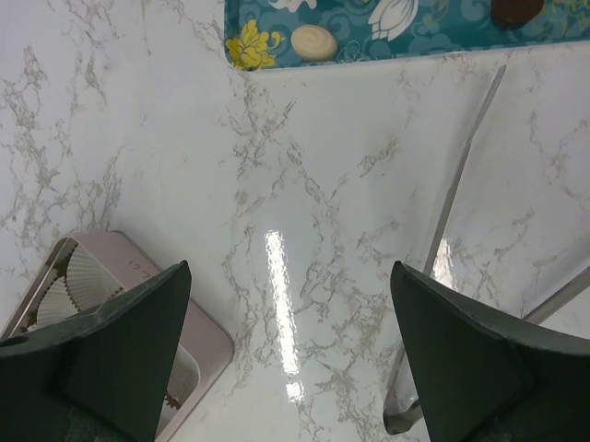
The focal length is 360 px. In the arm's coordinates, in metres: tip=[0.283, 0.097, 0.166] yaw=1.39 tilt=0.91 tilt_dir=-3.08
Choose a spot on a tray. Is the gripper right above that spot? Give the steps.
Tray: at (375, 29)
Going straight down, the gripper lands at: (347, 248)
Offset right in the image ≈ 0.026 m
Offset up in the image ≈ 0.174 m
Image right, in the arm's axes = (cos(yaw), sin(yaw)) = (cos(1.39), sin(1.39)) = (0.180, 0.984)
Image up, in the arm's axes = (-sin(yaw), cos(yaw)) = (-0.984, 0.180)
Move = offset right × image right + offset up × image up = 0.026 × (0.180, 0.984) + 0.174 × (-0.984, 0.180) = (-0.167, 0.057) m
New position = tip + move = (0.283, 0.097) + (-0.167, 0.057) = (0.116, 0.154) m
Length of the move = √((-0.167)² + 0.057²) = 0.176 m
Lined up (within 0.02 m)? 0.176 ≥ 0.02, so no
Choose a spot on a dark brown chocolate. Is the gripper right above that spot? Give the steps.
Dark brown chocolate: at (511, 14)
Going straight down, the gripper lands at: (347, 248)
Offset right in the image ≈ 0.116 m
Offset up in the image ≈ 0.159 m
Image right, in the arm's axes = (cos(yaw), sin(yaw)) = (cos(1.39), sin(1.39)) = (0.180, 0.984)
Image up, in the arm's axes = (-sin(yaw), cos(yaw)) = (-0.984, 0.180)
Move = offset right × image right + offset up × image up = 0.116 × (0.180, 0.984) + 0.159 × (-0.984, 0.180) = (-0.136, 0.143) m
New position = tip + move = (0.283, 0.097) + (-0.136, 0.143) = (0.147, 0.240) m
Length of the move = √((-0.136)² + 0.143²) = 0.197 m
Lined up (within 0.02 m)? 0.197 ≥ 0.02, so no
